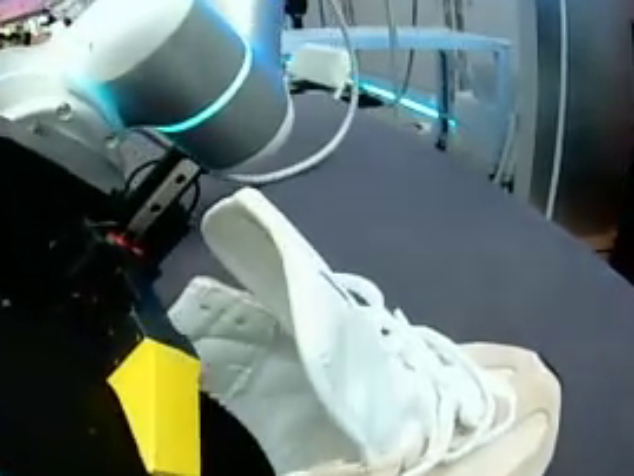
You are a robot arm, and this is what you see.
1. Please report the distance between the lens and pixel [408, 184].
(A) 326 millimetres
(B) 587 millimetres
(B)
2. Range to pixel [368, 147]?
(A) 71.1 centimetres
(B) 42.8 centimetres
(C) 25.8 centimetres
(A)
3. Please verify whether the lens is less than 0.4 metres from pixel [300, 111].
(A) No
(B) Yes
(A)
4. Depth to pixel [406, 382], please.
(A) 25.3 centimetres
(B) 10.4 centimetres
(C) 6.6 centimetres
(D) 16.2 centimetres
(D)
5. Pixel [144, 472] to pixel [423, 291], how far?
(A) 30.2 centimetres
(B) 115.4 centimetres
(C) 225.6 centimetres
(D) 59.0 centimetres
(A)
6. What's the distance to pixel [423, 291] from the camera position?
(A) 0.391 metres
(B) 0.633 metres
(A)
